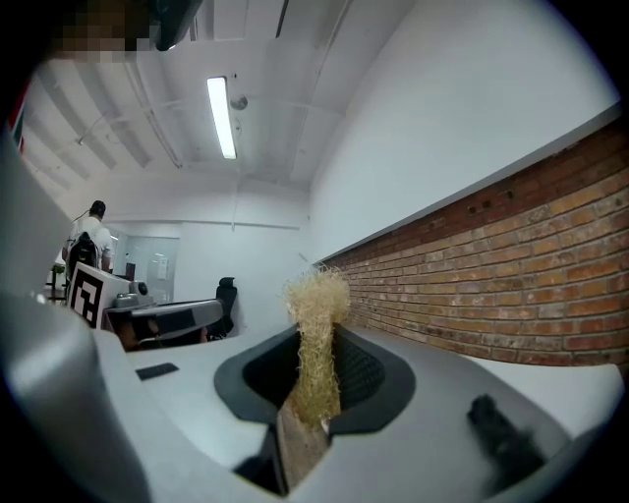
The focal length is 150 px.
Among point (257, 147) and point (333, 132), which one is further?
point (257, 147)

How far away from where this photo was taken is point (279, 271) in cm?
263.7

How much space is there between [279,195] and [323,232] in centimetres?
147.8

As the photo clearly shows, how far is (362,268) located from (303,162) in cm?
219.3

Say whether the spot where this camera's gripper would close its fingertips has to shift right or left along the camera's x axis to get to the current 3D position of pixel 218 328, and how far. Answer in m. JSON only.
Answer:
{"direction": "left", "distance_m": 1.375}

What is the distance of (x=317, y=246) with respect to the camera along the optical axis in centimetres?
238.4

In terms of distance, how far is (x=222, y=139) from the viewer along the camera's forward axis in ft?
5.050

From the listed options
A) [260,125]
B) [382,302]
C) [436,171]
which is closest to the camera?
[436,171]

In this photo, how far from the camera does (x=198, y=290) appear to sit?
211.9 cm

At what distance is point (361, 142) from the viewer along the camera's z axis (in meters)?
1.207

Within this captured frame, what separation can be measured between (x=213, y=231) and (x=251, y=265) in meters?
0.961

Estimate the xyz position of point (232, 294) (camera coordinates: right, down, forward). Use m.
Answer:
(-1.312, 0.677, 2.083)

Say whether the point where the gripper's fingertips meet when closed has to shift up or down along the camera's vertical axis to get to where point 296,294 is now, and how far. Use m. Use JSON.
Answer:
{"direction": "up", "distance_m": 0.022}

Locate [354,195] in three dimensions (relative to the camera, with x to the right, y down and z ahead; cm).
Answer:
(35.6, -53.1, 134.3)

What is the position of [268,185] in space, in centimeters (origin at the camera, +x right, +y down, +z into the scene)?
(-101.1, -138.1, 289.9)

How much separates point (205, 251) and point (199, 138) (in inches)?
82.38

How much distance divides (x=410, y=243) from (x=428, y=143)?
0.605 m

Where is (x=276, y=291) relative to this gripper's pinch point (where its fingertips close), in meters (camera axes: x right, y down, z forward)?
(-0.706, 0.667, 2.431)

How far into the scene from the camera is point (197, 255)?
2226 mm

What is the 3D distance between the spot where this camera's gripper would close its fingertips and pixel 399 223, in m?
0.943

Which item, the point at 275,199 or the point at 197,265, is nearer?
the point at 197,265

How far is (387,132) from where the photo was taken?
2.824 ft

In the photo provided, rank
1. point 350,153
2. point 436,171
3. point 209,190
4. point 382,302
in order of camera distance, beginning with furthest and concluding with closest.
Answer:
point 209,190, point 350,153, point 382,302, point 436,171

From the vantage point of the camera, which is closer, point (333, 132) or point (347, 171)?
point (347, 171)

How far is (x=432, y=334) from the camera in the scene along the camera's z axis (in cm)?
65.1

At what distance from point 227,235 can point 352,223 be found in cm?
225.2

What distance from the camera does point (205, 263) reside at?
7.395ft
